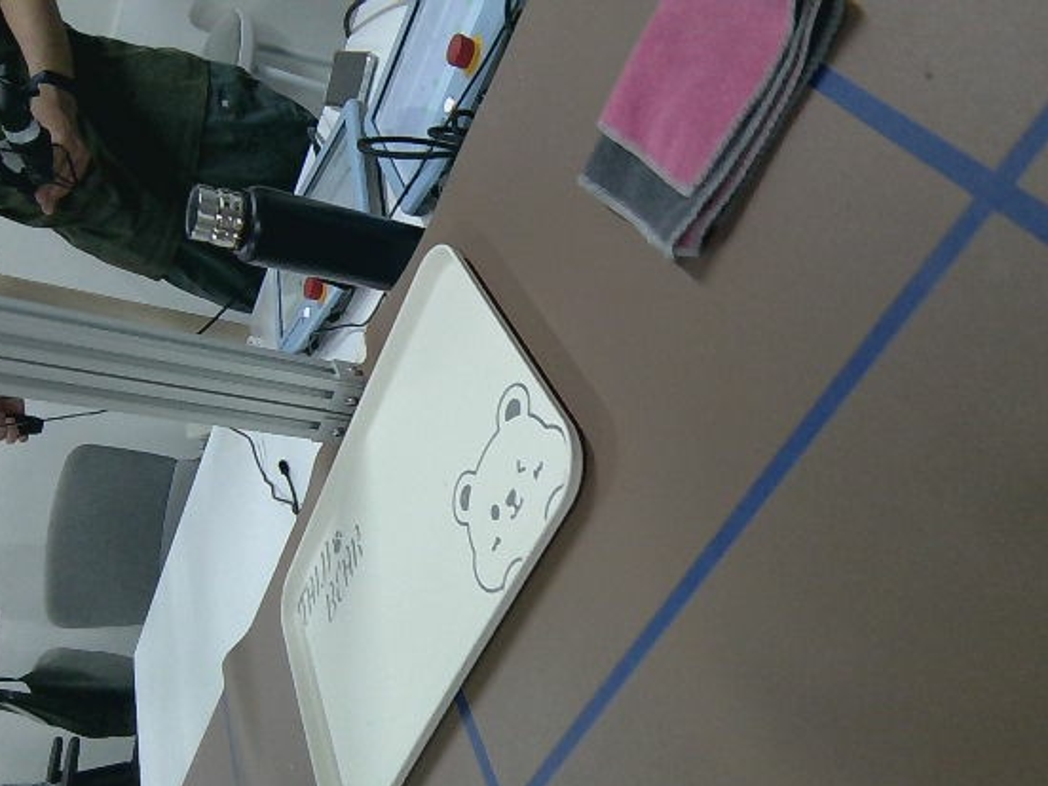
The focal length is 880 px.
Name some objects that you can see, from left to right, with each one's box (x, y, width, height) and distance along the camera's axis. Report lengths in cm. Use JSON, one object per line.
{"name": "black bottle", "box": [186, 184, 237, 105], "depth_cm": 77.9}
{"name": "smartphone", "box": [325, 51, 53, 55], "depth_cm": 113.4}
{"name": "red emergency stop button", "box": [446, 32, 32, 38], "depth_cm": 79.4}
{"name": "pink and gray cloth", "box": [579, 0, 266, 258], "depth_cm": 41.1}

